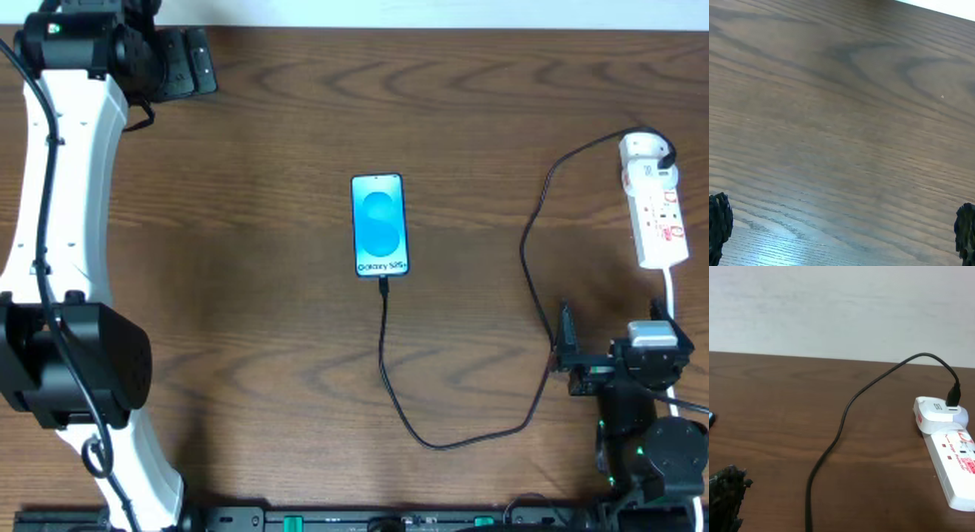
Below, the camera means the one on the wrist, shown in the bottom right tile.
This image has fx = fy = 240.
Q1. Let me know the depth of the socket @ (954,450). Use inches. Answer in a sentence.
A1. It's roughly 12.3 inches from the lens.

Q2. Can you see if the socket @ (954,450) is left of the fingertips?
A2. Nope

